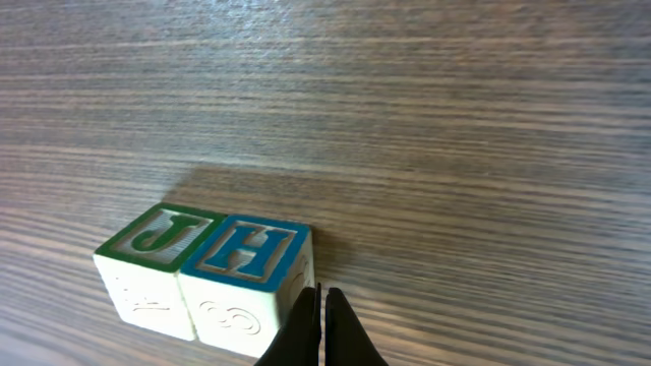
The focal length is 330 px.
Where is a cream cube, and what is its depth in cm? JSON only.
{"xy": [247, 272], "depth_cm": 9.1}
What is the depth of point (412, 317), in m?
0.115
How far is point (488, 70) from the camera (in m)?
0.073
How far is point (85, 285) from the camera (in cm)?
17.0
